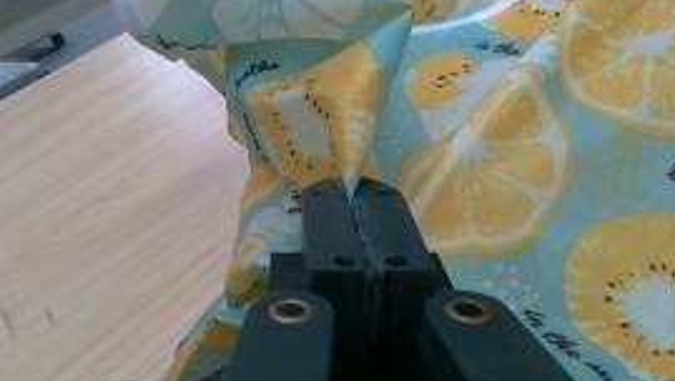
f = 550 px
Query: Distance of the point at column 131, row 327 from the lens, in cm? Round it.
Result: 27 cm
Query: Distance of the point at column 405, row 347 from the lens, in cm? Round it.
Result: 8 cm
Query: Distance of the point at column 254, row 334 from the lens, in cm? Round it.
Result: 7 cm
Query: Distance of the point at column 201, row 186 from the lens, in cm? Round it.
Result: 35 cm
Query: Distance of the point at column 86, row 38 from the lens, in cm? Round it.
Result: 194 cm
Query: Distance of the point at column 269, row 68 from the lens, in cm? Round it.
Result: 13 cm
